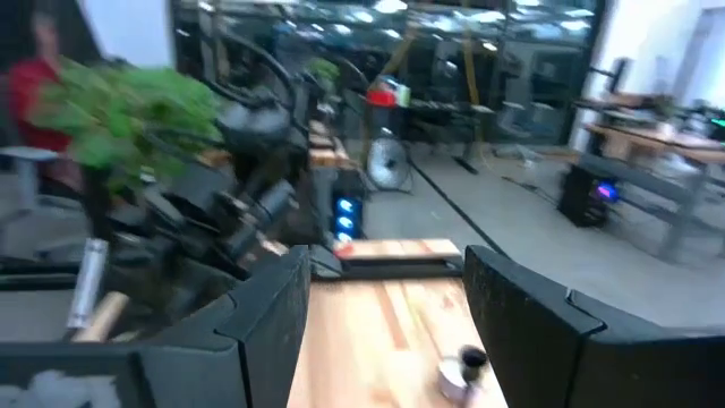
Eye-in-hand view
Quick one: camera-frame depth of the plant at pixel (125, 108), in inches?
The camera is 18.7 inches from the plant at pixel (125, 108).
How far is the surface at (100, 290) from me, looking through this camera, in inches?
Roughly 25.9 inches from the viewpoint.
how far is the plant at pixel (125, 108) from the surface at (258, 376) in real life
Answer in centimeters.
Straight line: 52.7 centimeters.
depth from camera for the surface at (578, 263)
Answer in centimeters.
It's 269.9 centimeters away.
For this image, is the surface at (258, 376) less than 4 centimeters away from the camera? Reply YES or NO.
NO
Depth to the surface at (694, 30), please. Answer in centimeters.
Looks like 352.8 centimeters.
